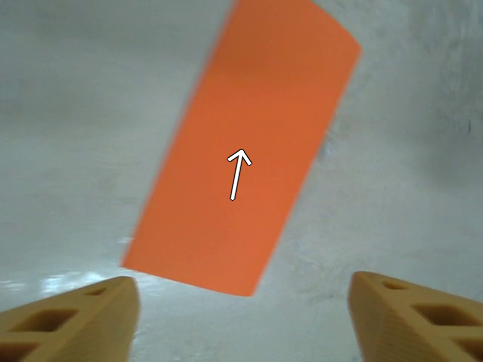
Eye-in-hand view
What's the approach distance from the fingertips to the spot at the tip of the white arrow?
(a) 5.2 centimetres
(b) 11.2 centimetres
b
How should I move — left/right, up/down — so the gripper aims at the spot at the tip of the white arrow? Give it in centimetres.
0.1 centimetres right / 0.4 centimetres up
